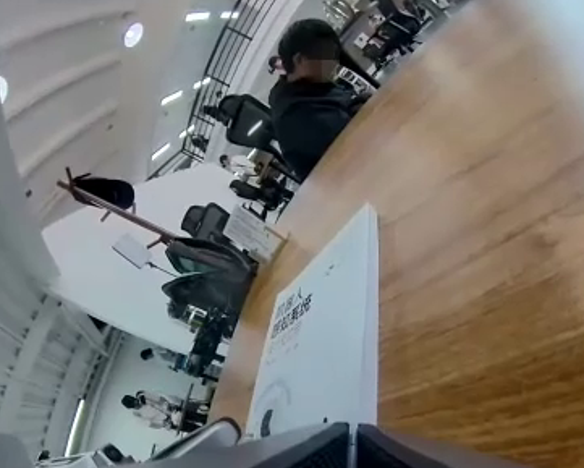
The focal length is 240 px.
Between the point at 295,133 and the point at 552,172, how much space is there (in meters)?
0.99

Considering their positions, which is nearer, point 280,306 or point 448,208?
point 448,208

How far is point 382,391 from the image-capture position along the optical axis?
0.10 m

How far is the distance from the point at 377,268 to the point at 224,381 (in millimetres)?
527

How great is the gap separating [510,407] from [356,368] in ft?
0.28

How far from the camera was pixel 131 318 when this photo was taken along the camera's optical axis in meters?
2.84

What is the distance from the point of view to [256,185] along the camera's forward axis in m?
4.18

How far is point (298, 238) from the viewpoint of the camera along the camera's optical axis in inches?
18.33

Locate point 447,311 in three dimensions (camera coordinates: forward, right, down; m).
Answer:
(0.089, 0.068, 0.032)

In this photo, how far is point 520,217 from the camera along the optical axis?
7.9 cm

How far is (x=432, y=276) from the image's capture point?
11.0 centimetres

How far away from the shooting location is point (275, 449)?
65 mm

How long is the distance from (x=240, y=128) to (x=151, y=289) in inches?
95.80

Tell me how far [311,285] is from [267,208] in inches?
160.88

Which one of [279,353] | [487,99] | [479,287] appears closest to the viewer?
[479,287]

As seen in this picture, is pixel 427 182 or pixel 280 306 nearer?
pixel 427 182

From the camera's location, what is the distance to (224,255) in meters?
0.96

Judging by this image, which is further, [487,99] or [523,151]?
[487,99]

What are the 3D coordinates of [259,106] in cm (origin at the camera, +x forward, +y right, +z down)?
(190.2, -26.6, -97.0)

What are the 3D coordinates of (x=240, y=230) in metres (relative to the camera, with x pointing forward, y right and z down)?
(0.622, -0.126, -0.010)

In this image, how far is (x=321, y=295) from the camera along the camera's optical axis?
200 millimetres

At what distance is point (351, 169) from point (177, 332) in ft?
10.97

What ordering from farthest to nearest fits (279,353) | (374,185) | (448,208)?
(374,185) > (279,353) > (448,208)
